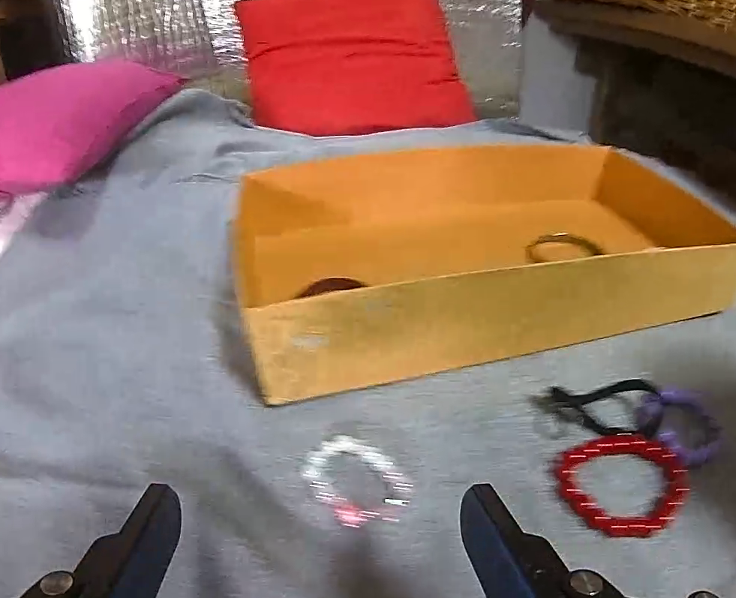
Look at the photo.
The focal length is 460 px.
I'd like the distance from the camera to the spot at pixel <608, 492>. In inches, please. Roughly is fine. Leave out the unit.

7

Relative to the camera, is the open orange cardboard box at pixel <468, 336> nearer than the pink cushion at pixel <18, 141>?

yes

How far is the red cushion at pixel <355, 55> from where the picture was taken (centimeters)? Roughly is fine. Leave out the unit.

76

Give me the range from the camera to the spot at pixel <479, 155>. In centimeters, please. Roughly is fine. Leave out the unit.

39

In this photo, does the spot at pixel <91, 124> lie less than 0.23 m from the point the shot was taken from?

no

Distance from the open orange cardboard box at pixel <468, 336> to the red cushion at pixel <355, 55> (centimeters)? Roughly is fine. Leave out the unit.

71

